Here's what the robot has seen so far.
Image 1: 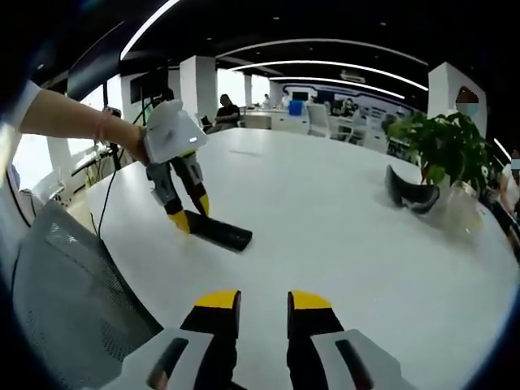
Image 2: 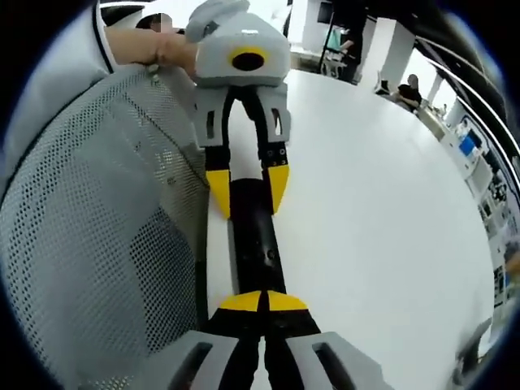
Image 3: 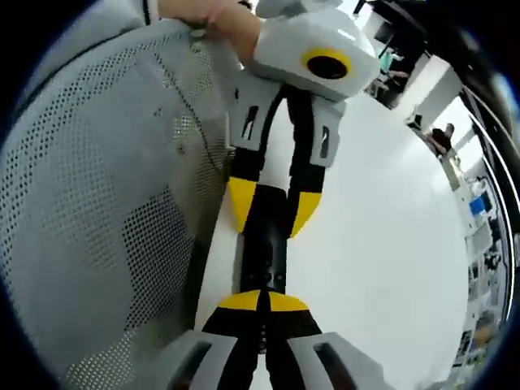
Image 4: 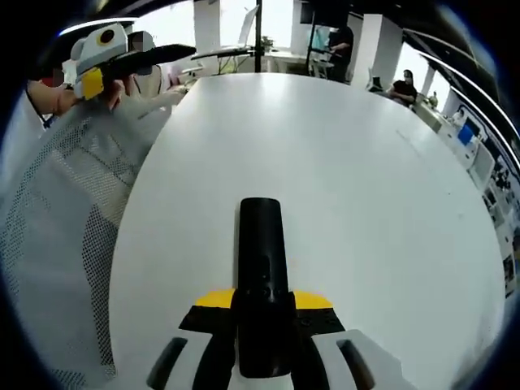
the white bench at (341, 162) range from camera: 222 mm
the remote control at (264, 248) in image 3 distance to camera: 143 mm
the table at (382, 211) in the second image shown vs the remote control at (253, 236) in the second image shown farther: the table
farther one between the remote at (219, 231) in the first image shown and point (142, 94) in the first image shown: point (142, 94) in the first image shown
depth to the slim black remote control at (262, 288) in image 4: 105 mm
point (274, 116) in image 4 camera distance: 292 mm
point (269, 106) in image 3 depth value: 107 mm
